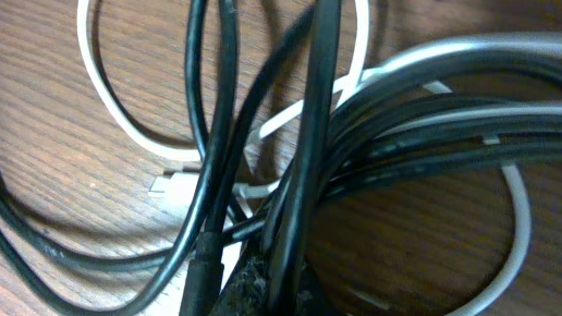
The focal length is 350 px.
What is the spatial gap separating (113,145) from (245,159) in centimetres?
4.8

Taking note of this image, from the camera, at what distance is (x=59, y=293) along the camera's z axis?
12.8 cm

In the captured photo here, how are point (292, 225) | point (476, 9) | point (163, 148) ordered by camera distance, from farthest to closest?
point (163, 148), point (476, 9), point (292, 225)

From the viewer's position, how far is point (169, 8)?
0.112 m

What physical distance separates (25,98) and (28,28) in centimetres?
2.6

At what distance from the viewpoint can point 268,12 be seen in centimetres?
10.5

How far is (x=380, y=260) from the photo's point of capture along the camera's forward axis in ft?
0.335

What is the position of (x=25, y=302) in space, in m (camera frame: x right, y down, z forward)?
(-0.099, 0.056, 0.132)

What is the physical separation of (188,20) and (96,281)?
0.097 meters

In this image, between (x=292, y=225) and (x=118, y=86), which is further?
(x=118, y=86)

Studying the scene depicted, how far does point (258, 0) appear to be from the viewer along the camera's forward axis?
106 mm

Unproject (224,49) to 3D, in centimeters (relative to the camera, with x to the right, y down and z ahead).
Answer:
(-1.7, -3.3, 10.6)

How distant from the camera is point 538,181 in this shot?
0.304 ft

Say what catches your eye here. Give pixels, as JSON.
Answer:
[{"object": "black cable", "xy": [316, 123]}, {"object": "white cable", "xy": [114, 112]}]

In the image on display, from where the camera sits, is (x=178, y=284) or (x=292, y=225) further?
(x=178, y=284)

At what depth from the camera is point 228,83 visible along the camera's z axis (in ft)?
0.344

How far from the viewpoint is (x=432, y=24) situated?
96mm
